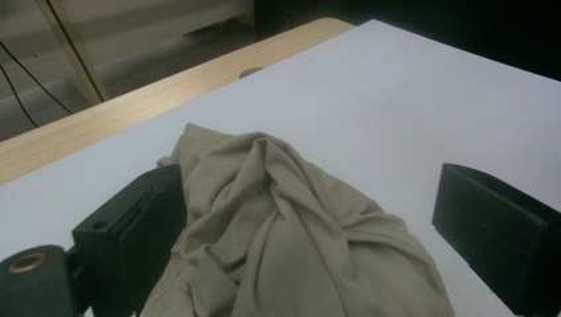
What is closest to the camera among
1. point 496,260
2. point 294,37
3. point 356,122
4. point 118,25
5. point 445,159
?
point 496,260

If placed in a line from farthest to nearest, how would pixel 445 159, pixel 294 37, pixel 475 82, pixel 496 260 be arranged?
pixel 294 37
pixel 475 82
pixel 445 159
pixel 496 260

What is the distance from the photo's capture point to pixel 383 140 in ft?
0.94

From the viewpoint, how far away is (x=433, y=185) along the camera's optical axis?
0.812 ft

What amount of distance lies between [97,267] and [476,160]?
12.04 inches

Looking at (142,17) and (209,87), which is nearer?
(209,87)

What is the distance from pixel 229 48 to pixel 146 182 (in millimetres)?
1747

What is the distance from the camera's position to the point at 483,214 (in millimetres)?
65

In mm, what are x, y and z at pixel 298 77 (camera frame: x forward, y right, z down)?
(367, 23, -104)

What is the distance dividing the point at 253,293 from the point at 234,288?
0.042ft

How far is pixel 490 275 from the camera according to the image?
0.208 ft

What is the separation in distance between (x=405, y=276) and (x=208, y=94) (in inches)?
11.04

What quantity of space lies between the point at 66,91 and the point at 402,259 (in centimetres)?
154.9

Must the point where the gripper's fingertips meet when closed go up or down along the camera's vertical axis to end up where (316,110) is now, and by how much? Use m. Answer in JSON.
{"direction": "up", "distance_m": 0.061}

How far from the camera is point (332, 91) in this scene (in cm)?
34.5

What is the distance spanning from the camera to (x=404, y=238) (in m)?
0.16

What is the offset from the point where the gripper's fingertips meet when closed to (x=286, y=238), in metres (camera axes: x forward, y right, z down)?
(0.027, -0.007, 0.031)

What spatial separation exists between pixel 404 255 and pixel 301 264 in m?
0.06

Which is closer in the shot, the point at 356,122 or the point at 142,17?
the point at 356,122

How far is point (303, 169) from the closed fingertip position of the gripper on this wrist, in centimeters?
6.6

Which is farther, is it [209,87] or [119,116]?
[209,87]

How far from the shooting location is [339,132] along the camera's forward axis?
29.4 cm

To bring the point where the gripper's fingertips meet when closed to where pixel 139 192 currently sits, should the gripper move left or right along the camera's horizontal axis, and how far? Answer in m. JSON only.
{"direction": "left", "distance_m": 0.047}

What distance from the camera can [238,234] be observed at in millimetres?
146

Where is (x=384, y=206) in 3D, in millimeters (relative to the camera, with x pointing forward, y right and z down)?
(232, 84, 39)

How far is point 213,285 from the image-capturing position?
0.13 m

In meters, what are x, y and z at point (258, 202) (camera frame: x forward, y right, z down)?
(0.162, -0.012, 0.025)
